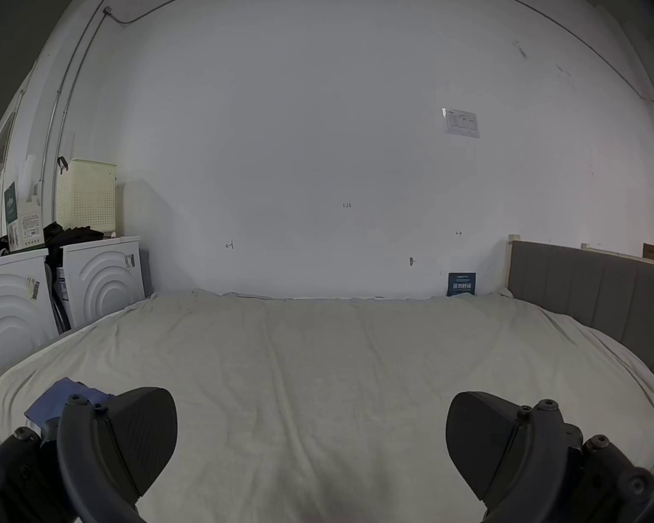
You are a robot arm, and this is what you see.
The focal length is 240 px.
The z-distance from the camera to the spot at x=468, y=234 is 116.9 centimetres.
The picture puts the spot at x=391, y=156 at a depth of 114.6 centimetres.
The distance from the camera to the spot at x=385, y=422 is 36.3 centimetres.
